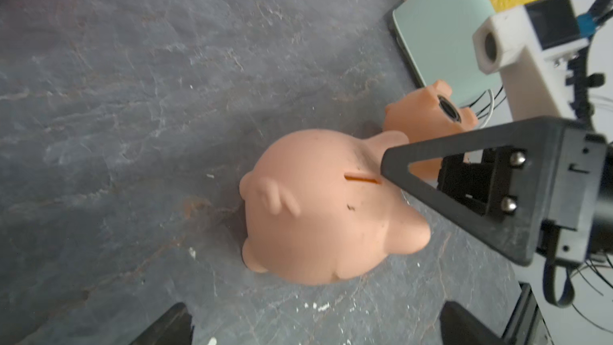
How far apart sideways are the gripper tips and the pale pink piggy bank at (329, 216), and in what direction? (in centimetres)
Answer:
0.8 centimeters to the right
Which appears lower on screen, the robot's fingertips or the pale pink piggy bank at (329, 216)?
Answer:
the robot's fingertips
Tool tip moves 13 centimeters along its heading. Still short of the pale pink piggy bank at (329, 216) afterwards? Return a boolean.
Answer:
false
